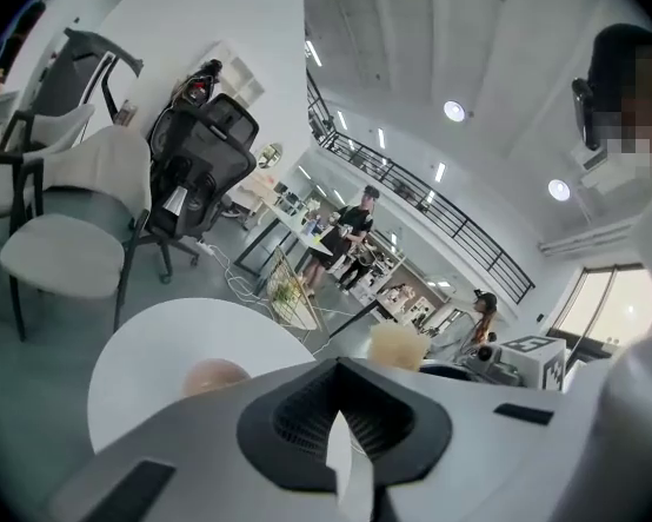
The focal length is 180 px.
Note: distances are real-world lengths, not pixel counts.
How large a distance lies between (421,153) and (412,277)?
133.46 inches

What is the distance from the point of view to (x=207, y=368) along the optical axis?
8.70 inches

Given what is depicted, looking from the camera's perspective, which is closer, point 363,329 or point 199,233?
point 199,233

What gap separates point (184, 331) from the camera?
27.1 centimetres

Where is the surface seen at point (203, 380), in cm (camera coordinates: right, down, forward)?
(-19.0, 17.9, 20.9)

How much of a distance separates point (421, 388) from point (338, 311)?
299.1 cm

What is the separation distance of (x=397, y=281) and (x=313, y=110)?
221.32 inches

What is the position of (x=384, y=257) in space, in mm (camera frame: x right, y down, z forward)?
(1546, -99, 4575)

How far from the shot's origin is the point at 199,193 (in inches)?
35.38

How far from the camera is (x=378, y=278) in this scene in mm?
4457

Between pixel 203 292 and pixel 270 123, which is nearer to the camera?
pixel 203 292

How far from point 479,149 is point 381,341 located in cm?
454.7

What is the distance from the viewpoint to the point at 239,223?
2.79m

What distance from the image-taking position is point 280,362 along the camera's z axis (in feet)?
1.27

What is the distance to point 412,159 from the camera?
422.8cm

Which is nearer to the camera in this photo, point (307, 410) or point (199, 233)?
point (307, 410)

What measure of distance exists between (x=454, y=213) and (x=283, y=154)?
4536 millimetres

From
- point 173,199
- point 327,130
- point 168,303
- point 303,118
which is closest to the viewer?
point 168,303

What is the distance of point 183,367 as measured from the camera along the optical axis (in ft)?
0.73

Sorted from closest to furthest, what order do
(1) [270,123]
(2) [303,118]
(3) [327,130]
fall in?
(1) [270,123]
(2) [303,118]
(3) [327,130]

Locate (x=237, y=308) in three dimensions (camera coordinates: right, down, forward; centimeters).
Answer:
(-23.0, 12.0, 42.4)

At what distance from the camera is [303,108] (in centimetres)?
280.9

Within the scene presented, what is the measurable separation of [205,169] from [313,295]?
7.011 feet
